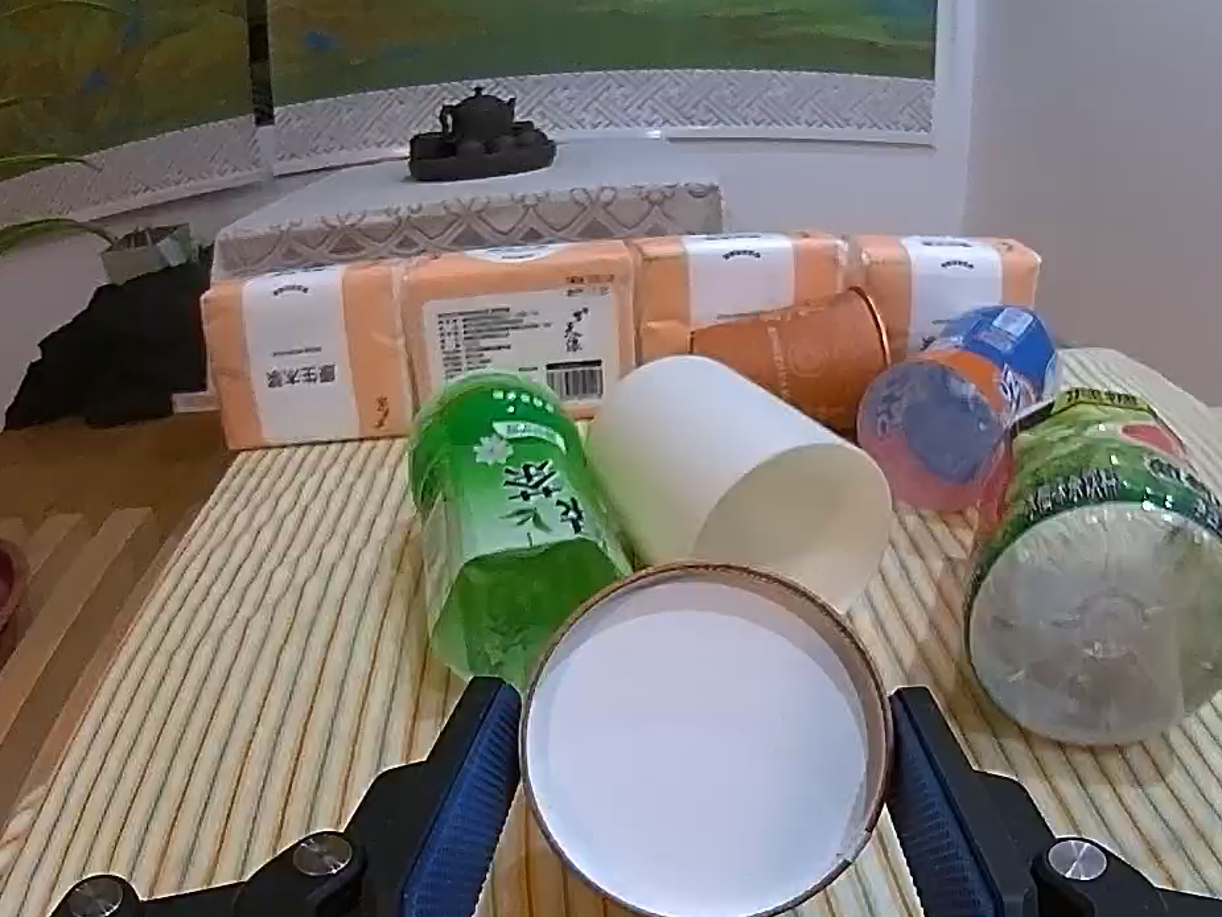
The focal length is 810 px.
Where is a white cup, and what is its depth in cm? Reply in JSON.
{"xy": [714, 471], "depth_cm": 22.9}
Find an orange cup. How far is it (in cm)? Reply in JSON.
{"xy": [817, 358], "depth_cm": 36.0}
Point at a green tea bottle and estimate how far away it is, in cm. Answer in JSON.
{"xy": [515, 525], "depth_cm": 21.8}
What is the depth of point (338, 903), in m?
0.070
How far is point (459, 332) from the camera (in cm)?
37.5
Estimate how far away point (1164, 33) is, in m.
0.999
